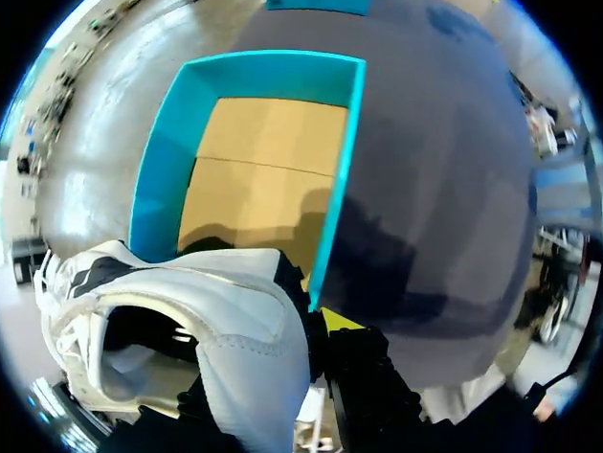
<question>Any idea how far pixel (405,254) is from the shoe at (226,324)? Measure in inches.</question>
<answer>Around 13.8 inches</answer>
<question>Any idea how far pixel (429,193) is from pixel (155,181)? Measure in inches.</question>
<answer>Around 19.3 inches</answer>
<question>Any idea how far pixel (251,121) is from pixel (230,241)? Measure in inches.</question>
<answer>Around 9.3 inches</answer>
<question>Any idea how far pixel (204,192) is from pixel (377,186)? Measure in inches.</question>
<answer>Around 12.8 inches</answer>
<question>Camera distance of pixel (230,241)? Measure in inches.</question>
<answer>Around 14.1 inches</answer>
